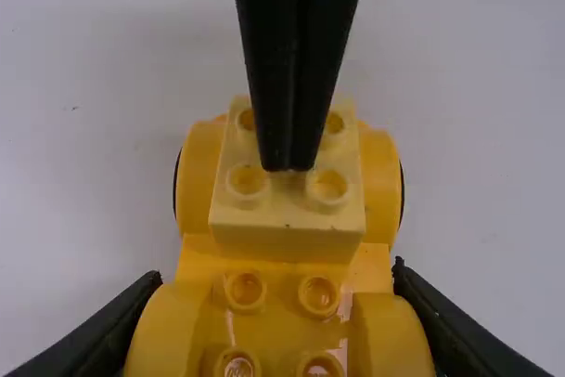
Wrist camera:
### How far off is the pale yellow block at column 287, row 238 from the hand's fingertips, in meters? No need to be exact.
0.03 m

